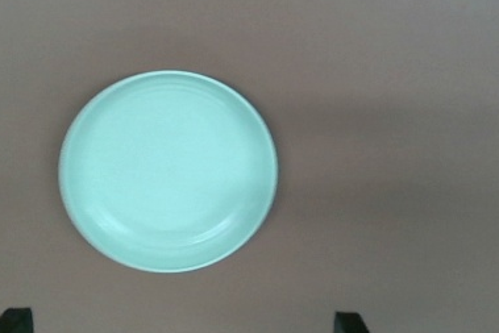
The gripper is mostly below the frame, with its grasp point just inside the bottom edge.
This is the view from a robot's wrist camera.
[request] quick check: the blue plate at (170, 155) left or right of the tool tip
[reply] left
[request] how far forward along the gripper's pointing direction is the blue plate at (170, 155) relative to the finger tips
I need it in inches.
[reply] 12.9
